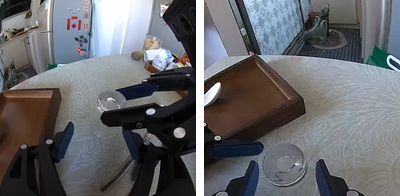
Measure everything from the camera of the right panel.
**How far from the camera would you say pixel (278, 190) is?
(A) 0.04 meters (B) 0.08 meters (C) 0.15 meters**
C

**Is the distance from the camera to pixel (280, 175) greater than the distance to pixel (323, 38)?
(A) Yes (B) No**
B

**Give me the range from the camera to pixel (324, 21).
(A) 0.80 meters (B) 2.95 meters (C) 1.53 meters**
C

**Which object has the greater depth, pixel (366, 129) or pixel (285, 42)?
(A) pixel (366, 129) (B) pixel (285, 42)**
B

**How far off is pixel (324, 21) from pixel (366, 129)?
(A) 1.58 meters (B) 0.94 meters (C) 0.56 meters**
A

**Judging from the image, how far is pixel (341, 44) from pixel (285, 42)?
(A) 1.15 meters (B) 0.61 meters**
B

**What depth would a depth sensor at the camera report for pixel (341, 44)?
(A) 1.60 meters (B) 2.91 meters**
A

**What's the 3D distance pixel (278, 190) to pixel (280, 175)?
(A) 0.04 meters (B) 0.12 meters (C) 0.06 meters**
C

